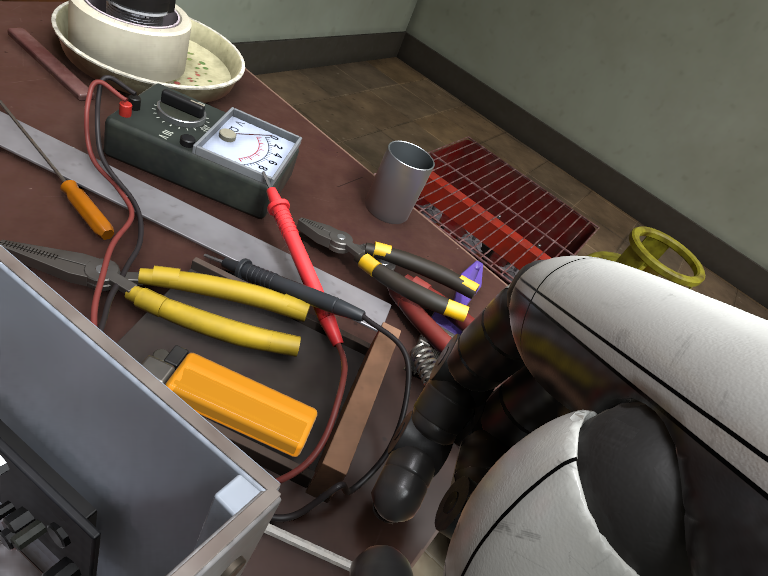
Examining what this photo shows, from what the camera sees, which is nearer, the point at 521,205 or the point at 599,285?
the point at 599,285

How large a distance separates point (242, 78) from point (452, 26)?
177.8cm

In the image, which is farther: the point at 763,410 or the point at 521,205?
the point at 521,205

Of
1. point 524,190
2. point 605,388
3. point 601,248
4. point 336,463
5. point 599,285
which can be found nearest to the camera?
point 605,388

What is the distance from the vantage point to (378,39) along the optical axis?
2030mm

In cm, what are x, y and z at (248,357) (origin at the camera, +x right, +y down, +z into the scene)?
(-6.8, 3.5, 27.9)

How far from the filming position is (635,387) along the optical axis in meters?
0.102

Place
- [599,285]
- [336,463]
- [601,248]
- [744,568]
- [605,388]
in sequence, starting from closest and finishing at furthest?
[744,568] < [605,388] < [599,285] < [336,463] < [601,248]

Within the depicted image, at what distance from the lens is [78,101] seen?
0.382 m

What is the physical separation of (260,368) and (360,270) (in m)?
0.112

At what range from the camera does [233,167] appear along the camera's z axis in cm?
34.1

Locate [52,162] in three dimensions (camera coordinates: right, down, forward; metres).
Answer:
(-0.192, -0.073, 0.323)

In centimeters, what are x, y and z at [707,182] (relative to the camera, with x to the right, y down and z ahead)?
(103.4, -33.7, 178.3)

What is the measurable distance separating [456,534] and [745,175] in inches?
78.08

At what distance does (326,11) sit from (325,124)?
0.412 m

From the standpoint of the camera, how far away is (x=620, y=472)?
92 mm

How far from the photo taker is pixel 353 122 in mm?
1659

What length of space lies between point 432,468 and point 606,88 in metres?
1.917

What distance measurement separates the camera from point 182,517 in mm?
109

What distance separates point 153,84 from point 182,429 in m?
0.369

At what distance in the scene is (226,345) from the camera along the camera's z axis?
0.279 m

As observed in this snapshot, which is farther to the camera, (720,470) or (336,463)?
(336,463)

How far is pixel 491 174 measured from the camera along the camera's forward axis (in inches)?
54.13
